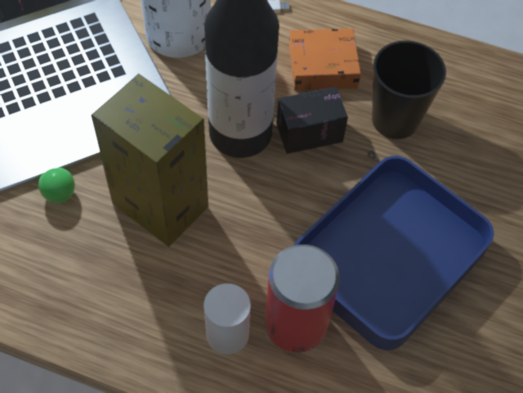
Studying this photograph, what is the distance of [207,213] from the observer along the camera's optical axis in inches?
37.28

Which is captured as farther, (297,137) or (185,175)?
(297,137)

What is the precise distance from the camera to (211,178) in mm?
970

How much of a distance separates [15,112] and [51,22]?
145 millimetres

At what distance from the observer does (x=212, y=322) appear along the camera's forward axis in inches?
31.62

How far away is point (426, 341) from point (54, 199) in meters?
0.430

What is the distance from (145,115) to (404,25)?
1.462 ft

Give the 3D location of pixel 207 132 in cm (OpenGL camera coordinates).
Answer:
(-6.4, 7.7, -100.4)

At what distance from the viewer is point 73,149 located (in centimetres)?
97.1

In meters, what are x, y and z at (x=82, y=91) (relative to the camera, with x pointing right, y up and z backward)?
(-0.217, 0.127, -1.014)

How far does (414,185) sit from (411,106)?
0.095 metres

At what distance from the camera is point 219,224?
0.940m

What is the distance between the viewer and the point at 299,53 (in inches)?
40.64

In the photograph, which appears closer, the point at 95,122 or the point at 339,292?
the point at 95,122

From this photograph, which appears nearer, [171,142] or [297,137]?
[171,142]

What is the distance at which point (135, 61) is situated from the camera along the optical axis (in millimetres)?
1040

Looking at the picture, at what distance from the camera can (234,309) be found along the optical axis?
807 millimetres

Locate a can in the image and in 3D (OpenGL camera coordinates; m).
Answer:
(300, 297), at (0.035, -0.092, -0.765)

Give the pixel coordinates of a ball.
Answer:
(56, 185)
